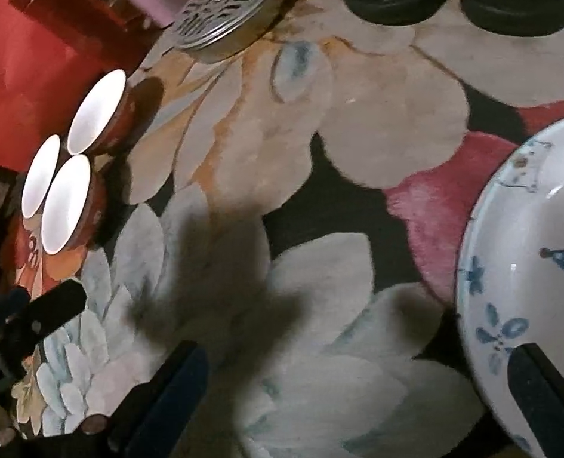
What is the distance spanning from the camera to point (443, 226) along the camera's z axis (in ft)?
0.66

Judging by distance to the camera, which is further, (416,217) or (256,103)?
(256,103)

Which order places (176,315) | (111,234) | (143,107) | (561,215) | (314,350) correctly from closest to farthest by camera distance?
(561,215)
(314,350)
(176,315)
(111,234)
(143,107)

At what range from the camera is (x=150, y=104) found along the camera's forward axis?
39.8cm

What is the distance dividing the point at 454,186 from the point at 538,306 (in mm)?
92

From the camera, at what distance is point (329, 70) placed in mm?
279

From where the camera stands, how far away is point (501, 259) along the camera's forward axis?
0.487 feet

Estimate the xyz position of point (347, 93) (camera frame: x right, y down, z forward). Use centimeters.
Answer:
(4.7, -10.4, 26.4)

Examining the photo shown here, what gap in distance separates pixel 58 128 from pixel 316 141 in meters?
0.46

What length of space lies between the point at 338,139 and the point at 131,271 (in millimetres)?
224

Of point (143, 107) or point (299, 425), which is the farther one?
point (143, 107)

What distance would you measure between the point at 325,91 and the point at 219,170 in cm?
10.8

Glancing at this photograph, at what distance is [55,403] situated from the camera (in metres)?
0.36

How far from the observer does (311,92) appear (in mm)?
281

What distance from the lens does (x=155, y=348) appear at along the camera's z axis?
0.29 meters

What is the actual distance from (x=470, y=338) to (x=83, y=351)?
37.9 centimetres

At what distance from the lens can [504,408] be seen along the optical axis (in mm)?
116

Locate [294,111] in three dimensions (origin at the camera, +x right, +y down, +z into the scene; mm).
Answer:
(8, -93, 283)

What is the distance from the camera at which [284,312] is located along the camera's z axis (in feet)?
0.78

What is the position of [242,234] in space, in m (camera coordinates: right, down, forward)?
(-0.030, 0.004, 0.273)

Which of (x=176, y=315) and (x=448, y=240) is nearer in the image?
(x=448, y=240)

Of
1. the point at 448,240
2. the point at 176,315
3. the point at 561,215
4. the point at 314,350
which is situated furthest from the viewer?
the point at 176,315

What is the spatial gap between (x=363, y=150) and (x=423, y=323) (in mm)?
122
